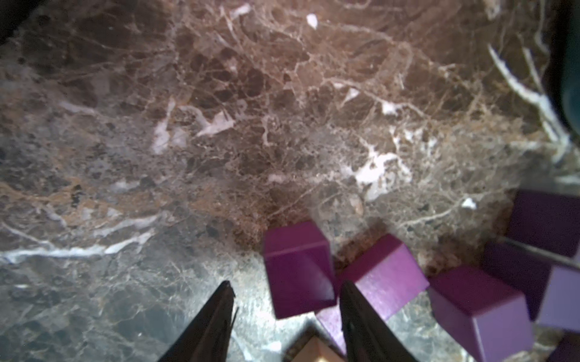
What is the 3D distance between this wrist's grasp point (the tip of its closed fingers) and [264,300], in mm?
30

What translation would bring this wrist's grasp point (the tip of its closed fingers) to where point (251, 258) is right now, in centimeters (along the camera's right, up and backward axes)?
(-1.9, 0.7, -1.9)

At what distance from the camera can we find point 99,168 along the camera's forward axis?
0.343 ft

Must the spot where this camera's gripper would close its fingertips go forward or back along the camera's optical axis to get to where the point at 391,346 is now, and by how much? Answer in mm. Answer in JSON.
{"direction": "back", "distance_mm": 36}

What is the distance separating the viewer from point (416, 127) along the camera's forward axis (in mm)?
118

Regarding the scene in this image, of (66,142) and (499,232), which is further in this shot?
(499,232)

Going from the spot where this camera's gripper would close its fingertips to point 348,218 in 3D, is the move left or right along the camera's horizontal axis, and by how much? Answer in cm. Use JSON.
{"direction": "right", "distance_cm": 3.7}

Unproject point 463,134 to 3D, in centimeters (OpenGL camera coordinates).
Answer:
(10.6, 2.3, -12.0)

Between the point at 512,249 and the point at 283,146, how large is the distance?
5.49 inches

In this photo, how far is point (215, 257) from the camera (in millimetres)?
113

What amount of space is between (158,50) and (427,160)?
15.8 cm

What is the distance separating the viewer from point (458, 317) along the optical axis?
4.14 inches

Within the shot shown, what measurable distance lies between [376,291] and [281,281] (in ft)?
0.181

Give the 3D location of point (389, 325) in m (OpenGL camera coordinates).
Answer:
(0.065, -0.086, -0.125)

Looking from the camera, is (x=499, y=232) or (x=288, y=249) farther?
(x=499, y=232)

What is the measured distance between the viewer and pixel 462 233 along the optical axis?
12.5 cm

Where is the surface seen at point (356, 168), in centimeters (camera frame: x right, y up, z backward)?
(4.1, 0.4, -11.6)

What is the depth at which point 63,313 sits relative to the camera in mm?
108

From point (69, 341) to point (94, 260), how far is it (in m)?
0.044

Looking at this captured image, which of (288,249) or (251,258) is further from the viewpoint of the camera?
(251,258)

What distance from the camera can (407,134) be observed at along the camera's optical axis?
0.117 m

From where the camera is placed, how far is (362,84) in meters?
0.113

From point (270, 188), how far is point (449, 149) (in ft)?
0.354

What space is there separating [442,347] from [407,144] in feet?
0.405

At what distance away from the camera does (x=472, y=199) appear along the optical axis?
124 mm
